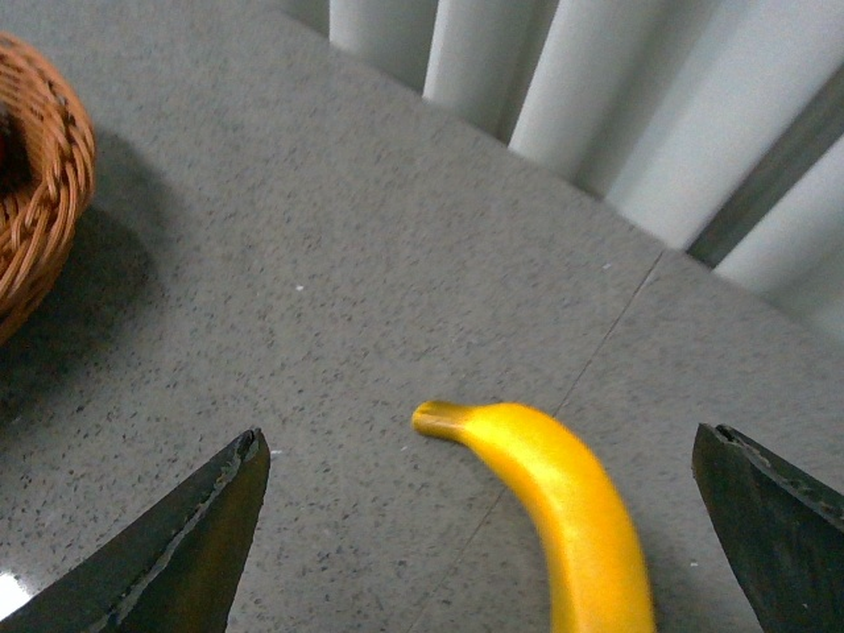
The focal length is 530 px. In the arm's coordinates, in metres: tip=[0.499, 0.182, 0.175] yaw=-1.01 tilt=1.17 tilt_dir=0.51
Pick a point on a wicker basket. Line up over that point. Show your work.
Wicker basket: at (48, 132)
Where the gripper would land: (395, 588)
Offset right in the picture ≈ -0.187 m
Offset up in the picture ≈ 0.187 m
Picture right, in the arm's axes = (cos(yaw), sin(yaw)) = (cos(-1.01), sin(-1.01)) = (0.532, -0.847)
Picture up, in the arm's axes = (-sin(yaw), cos(yaw)) = (0.847, 0.532)
Move = offset right × picture right + offset up × picture up = -0.187 × (0.532, -0.847) + 0.187 × (0.847, 0.532) = (0.059, 0.258) m
Target = tip + move = (0.499, 0.182) + (0.059, 0.258) = (0.558, 0.440) m
Length of the move = √(0.059² + 0.258²) = 0.265 m
Lined up before the move (within 0.02 m)? 0.265 ≥ 0.02, so no
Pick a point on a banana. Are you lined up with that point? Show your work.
Banana: at (599, 586)
Where the gripper would land: (395, 588)
Offset right in the picture ≈ 0.075 m
Offset up in the picture ≈ -0.002 m
Picture right, in the arm's axes = (cos(yaw), sin(yaw)) = (cos(-1.01), sin(-1.01)) = (0.532, -0.847)
Picture up, in the arm's axes = (-sin(yaw), cos(yaw)) = (0.847, 0.532)
Move = offset right × picture right + offset up × picture up = 0.075 × (0.532, -0.847) + (-0.002) × (0.847, 0.532) = (0.038, -0.065) m
Target = tip + move = (0.499, 0.182) + (0.038, -0.065) = (0.537, 0.117) m
Length of the move = √(0.038² + (-0.065)²) = 0.075 m
Lined up (within 0.02 m)? 0.075 ≥ 0.02, so no
